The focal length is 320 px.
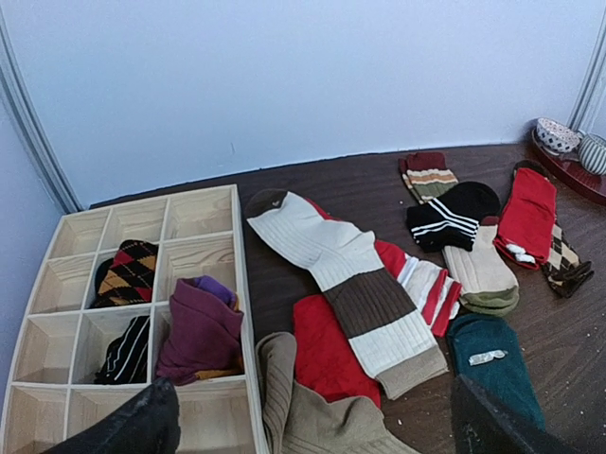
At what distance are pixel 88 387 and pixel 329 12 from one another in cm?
52.5

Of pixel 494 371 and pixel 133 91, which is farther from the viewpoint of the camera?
pixel 133 91

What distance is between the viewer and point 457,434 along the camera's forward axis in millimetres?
83

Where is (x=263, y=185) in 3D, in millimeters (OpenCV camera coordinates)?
(-74, -77, 479)

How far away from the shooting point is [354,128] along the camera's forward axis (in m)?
0.522

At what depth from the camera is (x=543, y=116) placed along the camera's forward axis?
606 millimetres

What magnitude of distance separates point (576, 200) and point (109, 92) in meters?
0.831

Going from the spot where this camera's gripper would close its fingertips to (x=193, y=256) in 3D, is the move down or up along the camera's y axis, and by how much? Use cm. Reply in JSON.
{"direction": "up", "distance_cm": 2.8}

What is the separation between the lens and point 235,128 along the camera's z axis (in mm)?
468

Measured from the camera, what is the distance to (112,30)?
0.304 m

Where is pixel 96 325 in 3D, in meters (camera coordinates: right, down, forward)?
(-0.231, 0.096, 0.278)

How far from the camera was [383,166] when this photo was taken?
51.5cm

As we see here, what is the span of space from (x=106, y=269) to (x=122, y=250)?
0.033 metres

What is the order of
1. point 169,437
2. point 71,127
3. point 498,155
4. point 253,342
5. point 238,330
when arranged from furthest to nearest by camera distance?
1. point 498,155
2. point 71,127
3. point 253,342
4. point 238,330
5. point 169,437

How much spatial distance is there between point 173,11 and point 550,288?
61.9cm

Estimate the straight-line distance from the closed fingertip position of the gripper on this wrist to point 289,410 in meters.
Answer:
0.178

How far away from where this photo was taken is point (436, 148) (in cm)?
56.5

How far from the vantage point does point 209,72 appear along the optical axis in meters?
0.392

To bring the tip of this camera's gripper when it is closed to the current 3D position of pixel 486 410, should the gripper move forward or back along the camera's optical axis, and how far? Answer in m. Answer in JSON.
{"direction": "back", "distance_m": 0.024}

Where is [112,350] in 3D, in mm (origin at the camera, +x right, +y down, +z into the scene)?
(-192, 110, 252)

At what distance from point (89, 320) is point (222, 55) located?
37.2cm

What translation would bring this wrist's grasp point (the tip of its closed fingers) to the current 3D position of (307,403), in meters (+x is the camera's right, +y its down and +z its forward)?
(-0.005, 0.089, 0.151)

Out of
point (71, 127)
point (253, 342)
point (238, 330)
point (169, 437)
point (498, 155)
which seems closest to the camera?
point (169, 437)

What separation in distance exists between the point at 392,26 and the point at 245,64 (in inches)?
9.07

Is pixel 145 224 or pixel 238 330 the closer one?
pixel 238 330

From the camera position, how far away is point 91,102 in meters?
0.360

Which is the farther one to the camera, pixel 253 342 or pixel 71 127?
pixel 71 127
